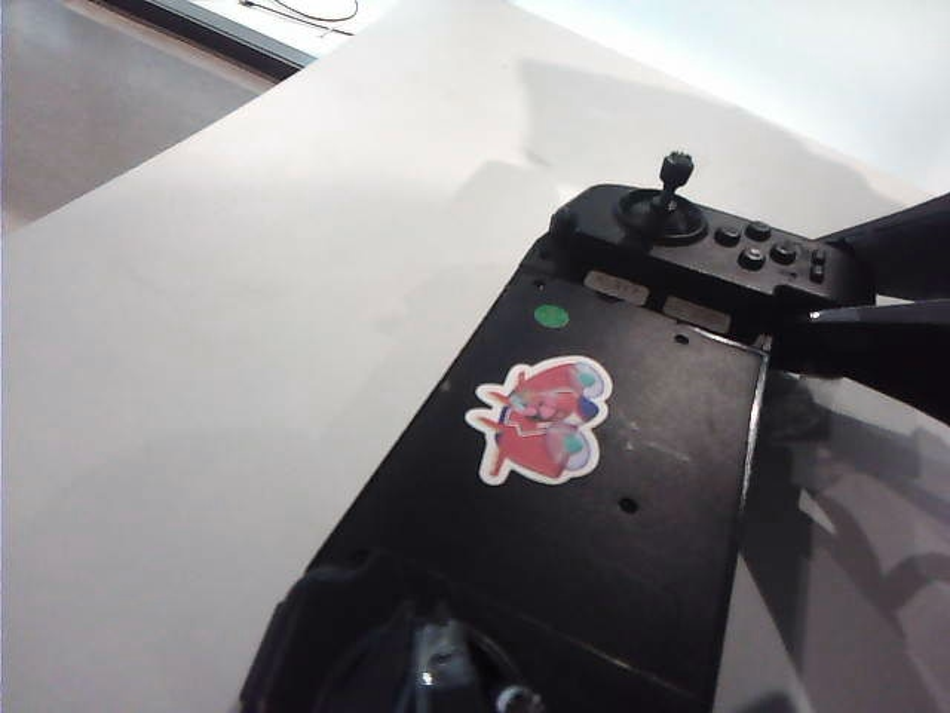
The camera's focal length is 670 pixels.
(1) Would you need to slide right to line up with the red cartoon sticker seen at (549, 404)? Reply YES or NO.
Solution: YES.
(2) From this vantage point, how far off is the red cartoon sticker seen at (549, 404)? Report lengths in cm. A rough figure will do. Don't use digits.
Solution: Seventeen centimetres.
